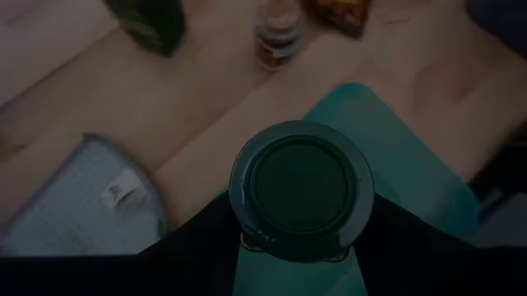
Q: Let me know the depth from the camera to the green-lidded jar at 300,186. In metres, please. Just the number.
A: 0.08
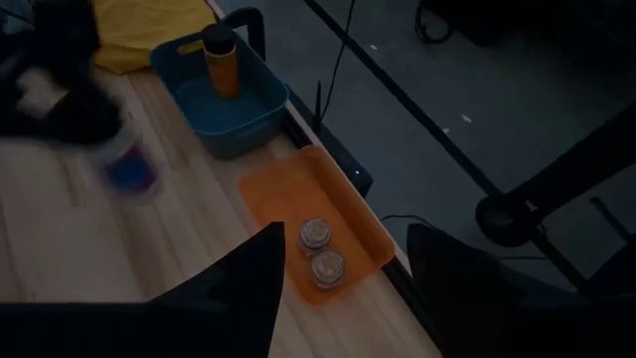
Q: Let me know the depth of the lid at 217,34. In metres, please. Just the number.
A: 0.47
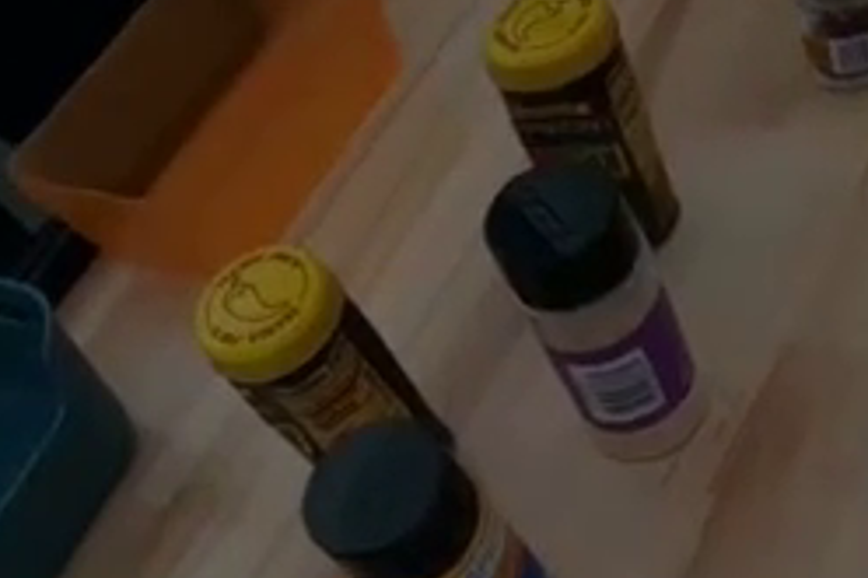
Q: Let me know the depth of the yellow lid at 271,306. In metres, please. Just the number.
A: 0.37
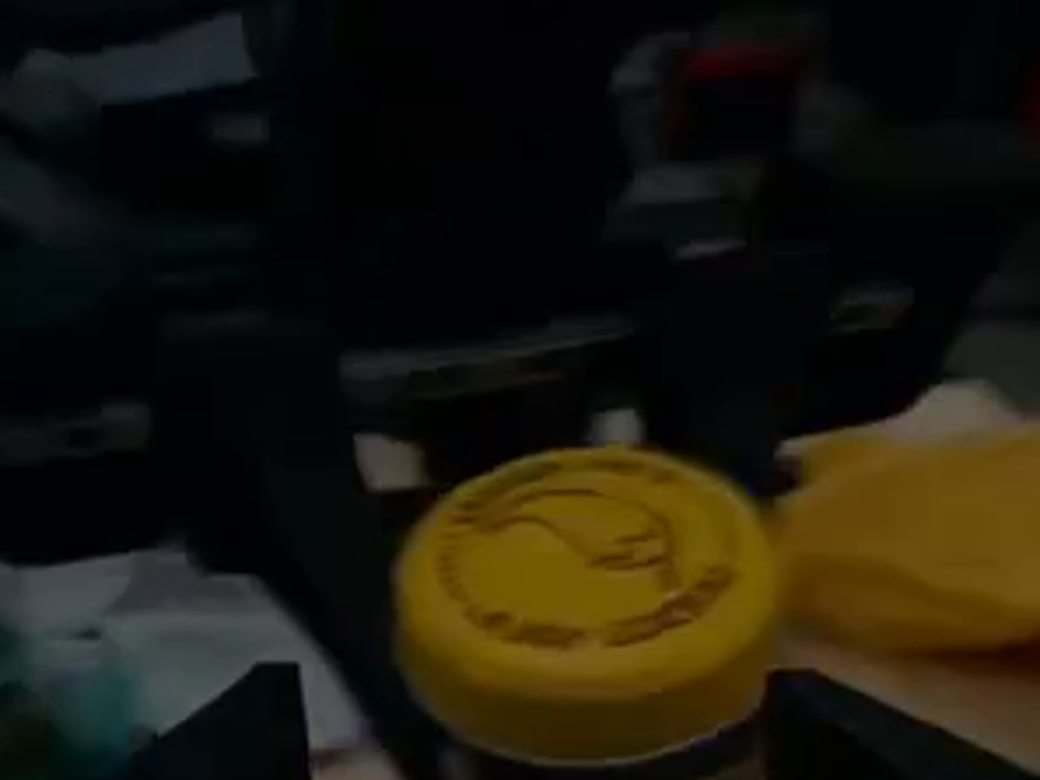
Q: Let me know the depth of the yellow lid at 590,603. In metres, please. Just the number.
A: 0.13
